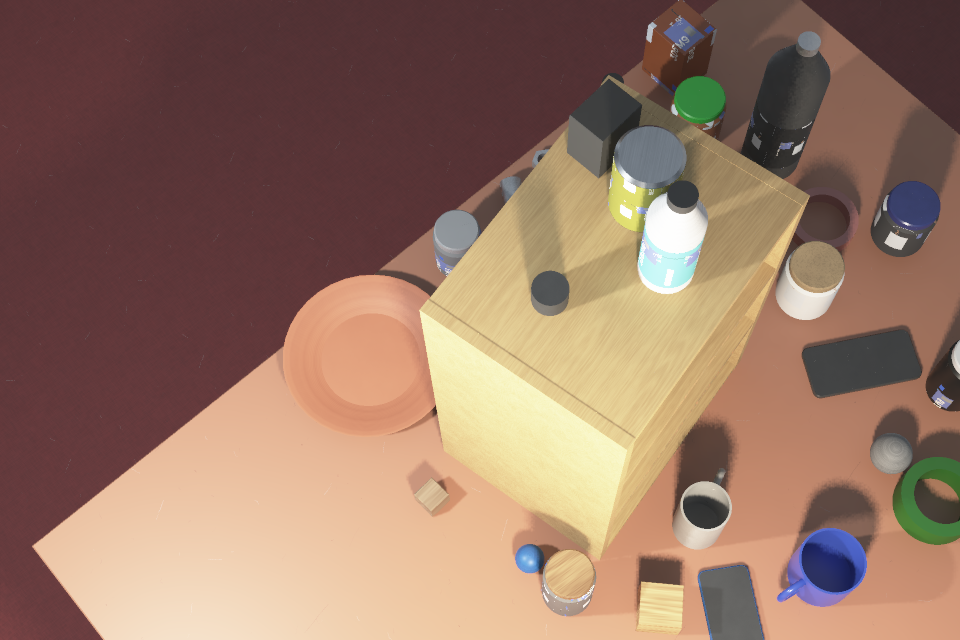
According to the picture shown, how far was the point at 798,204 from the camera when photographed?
1.505 meters

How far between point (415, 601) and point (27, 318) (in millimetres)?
1267

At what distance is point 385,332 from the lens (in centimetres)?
201.4

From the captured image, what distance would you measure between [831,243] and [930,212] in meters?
0.147

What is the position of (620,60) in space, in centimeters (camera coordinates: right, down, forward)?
(30.0, -55.4, 294.9)

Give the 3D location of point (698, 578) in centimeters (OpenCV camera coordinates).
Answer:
(29.5, 34.9, 186.3)

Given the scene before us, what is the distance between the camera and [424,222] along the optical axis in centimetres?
281.5

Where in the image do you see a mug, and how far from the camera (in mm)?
(702, 513), 1900 mm

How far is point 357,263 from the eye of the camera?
2784mm

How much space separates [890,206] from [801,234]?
0.136 metres

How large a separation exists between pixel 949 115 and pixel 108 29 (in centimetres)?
180.7

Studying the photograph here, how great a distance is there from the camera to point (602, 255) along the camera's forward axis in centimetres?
148.8

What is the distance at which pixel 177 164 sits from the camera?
288.1 cm

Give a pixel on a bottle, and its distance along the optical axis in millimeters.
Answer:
(672, 239), 1355 millimeters

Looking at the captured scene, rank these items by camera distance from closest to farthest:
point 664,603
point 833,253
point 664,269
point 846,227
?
point 664,269
point 664,603
point 833,253
point 846,227

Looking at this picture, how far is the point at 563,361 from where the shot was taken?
1.443 meters

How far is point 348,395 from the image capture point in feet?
6.491

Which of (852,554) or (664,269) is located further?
(852,554)

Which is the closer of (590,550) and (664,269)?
(664,269)
